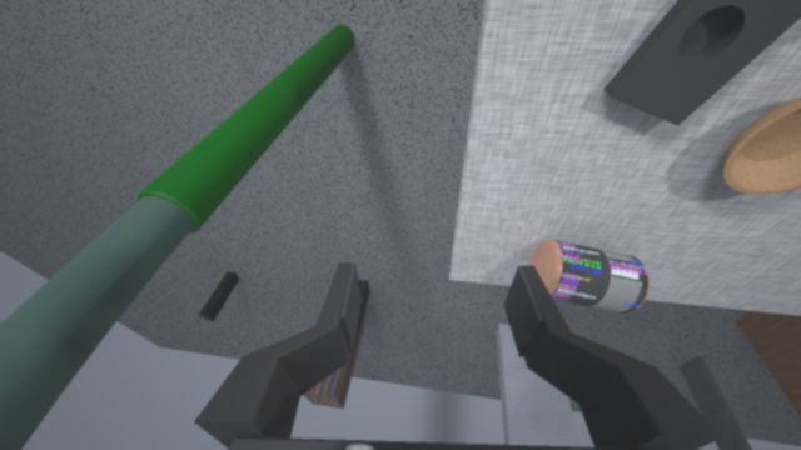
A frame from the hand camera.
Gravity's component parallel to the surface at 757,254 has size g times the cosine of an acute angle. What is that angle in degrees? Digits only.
90
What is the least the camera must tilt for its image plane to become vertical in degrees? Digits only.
43
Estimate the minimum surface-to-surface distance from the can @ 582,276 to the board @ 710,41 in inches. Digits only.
6.1
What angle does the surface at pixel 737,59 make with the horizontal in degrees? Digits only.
0
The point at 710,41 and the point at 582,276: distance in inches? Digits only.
8.9
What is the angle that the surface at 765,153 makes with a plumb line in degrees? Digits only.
90
